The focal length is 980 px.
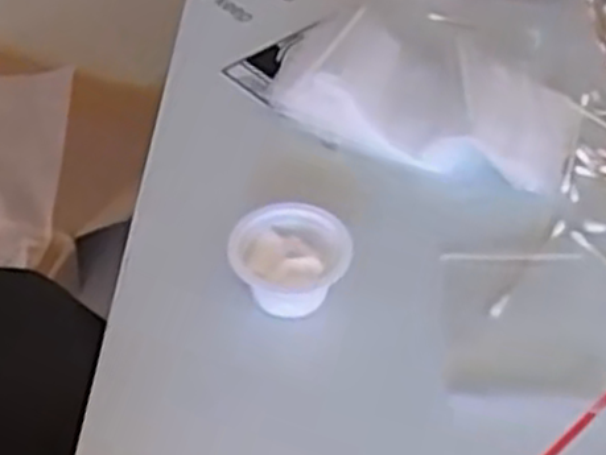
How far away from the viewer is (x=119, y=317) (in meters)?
0.469

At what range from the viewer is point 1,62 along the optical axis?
1271mm

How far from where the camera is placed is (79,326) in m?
0.448

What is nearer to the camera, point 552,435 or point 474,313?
point 552,435

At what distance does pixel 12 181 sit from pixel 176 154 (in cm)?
49.5

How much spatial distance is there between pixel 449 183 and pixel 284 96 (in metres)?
0.101

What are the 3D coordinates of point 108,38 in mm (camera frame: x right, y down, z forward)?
(-239, -233, 1199)

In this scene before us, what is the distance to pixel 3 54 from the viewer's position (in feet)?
4.172

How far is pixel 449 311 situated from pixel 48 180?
616 millimetres

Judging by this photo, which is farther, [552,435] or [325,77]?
[325,77]

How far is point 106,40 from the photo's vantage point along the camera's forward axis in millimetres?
1202

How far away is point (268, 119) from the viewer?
0.539 m

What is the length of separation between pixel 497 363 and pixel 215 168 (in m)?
0.188

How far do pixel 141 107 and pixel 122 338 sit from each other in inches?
30.58

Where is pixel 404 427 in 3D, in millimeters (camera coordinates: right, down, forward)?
(42, 82, 418)

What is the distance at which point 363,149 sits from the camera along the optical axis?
520 mm

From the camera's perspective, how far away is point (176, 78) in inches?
22.42

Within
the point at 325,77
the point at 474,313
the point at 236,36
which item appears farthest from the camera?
the point at 236,36

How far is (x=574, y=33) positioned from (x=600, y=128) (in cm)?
10.4

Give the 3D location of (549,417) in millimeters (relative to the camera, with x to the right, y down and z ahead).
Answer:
(101, 77, 412)

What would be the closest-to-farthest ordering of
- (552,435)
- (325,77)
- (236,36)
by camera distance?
(552,435) < (325,77) < (236,36)

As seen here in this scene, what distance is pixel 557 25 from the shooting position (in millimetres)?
621

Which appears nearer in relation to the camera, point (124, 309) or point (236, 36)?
point (124, 309)
